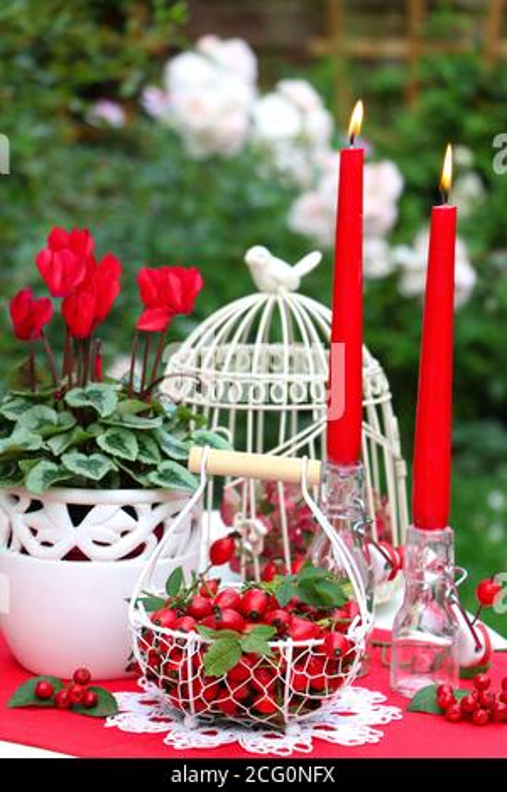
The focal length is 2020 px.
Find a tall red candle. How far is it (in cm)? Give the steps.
Location: (436, 372)
Opposite edges: (430, 527), (450, 149)
Size in the image = √((450 − 430)² + (527 − 149)²) = 379 px
Physical size ≈ 24.9 cm
Depth = focal length × physical size ÷ size in the image = 2020 × 24.9 ÷ 379 = 132.7 cm
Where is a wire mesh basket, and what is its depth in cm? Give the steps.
Location: (250, 676)
Opposite edges: (227, 720), (301, 460)
Size in the image = √((301 − 227)² + (720 − 460)²) = 270 px
Physical size ≈ 16.9 cm
Depth = focal length × physical size ÷ size in the image = 2020 × 16.9 ÷ 270 = 126.4 cm
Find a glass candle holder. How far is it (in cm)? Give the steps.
Location: (426, 615)
Opposite edges: (411, 696), (433, 531)
Size in the image = √((433 − 411)² + (696 − 531)²) = 166 px
Physical size ≈ 11.2 cm
Depth = focal length × physical size ÷ size in the image = 2020 × 11.2 ÷ 166 = 136.3 cm
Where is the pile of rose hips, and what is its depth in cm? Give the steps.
Location: (250, 666)
Opposite edges: (141, 642), (354, 657)
Size in the image = √((354 − 141)² + (657 − 642)²) = 214 px
Physical size ≈ 13.4 cm
Depth = focal length × physical size ÷ size in the image = 2020 × 13.4 ÷ 214 = 126.5 cm
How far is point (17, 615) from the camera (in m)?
1.385
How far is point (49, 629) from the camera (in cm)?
137.1
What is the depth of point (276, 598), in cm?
130.1
